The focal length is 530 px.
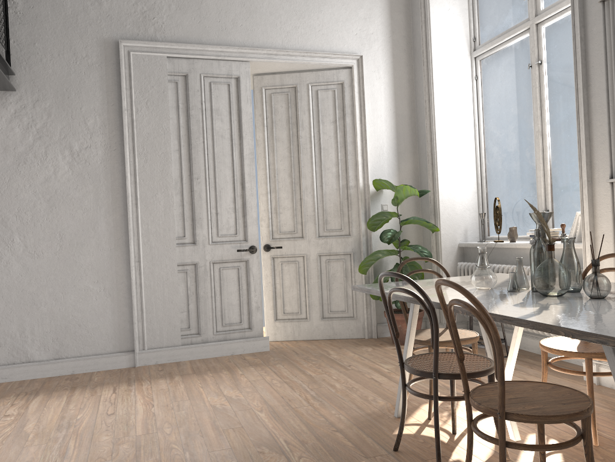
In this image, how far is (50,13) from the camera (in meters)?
4.63

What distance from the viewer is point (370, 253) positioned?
5.51 meters

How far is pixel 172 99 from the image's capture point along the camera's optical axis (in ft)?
16.3

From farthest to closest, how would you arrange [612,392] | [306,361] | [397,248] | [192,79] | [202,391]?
1. [397,248]
2. [192,79]
3. [306,361]
4. [202,391]
5. [612,392]

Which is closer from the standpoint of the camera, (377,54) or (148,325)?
(148,325)

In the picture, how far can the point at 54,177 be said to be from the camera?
4.62m

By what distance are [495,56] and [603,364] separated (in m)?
3.10

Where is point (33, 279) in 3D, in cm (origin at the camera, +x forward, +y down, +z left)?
(456, 37, 234)

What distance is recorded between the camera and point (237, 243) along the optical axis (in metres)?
5.13

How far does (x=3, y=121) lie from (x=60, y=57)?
2.42ft

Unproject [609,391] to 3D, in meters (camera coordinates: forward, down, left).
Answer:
(3.45, 1.01, -1.95)

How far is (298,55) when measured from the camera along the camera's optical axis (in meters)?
5.31

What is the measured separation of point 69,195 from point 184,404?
221 cm

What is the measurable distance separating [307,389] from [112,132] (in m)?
2.84

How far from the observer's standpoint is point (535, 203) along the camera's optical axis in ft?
15.8

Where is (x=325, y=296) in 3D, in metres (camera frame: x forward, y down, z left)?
(5.58, 0.64, -0.19)

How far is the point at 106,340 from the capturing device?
4735 millimetres

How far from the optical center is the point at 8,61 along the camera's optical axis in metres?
4.42

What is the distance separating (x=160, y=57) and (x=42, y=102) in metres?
1.10

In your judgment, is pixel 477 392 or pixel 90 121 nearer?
pixel 477 392

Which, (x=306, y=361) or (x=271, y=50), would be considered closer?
(x=306, y=361)

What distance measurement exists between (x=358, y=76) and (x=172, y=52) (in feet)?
6.17

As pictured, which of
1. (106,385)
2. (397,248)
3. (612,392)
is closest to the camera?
(612,392)
